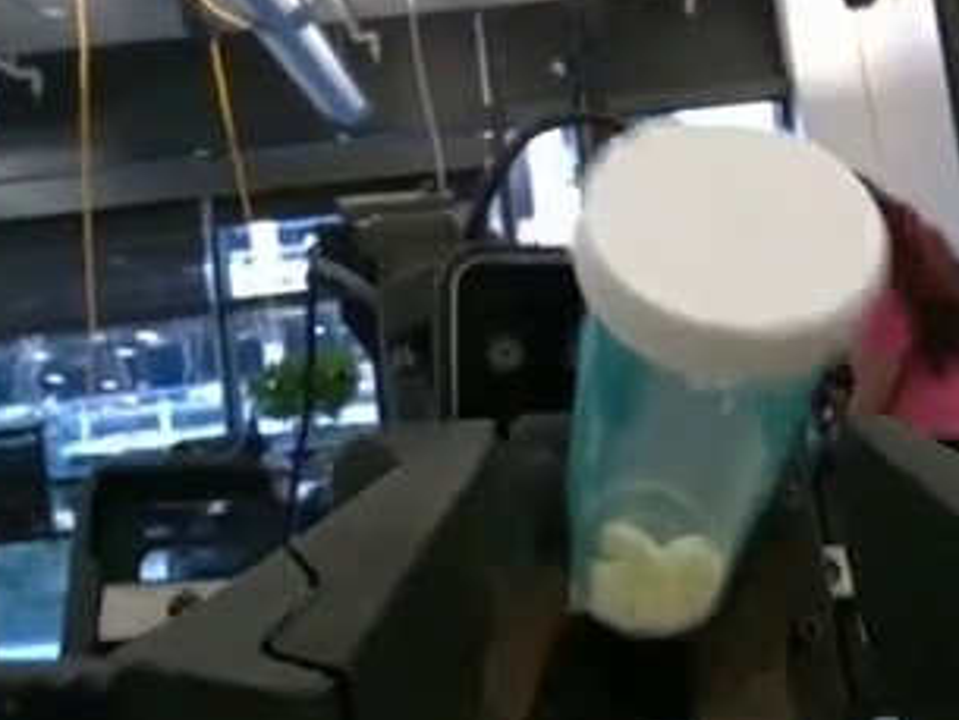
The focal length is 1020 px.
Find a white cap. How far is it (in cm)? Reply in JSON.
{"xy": [731, 234], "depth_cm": 7.9}
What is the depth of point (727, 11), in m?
4.720
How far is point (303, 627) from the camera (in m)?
0.063
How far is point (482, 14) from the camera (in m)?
4.666
